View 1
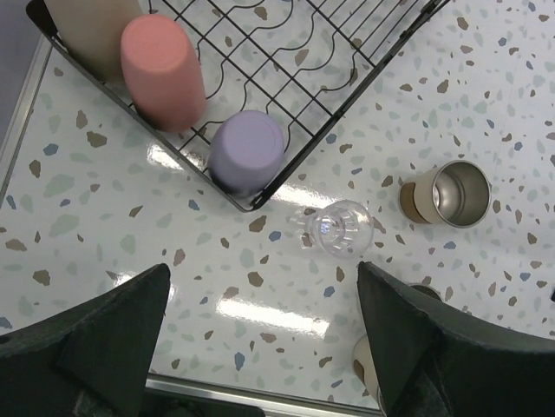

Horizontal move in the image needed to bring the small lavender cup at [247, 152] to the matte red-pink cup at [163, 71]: left.
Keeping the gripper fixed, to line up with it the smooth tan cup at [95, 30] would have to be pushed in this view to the right.
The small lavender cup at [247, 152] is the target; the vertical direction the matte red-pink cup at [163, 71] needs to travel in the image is down.
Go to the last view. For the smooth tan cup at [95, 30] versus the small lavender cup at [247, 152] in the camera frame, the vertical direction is up.
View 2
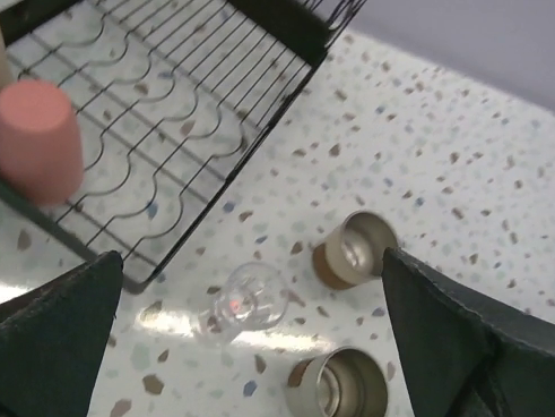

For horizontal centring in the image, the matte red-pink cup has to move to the right.
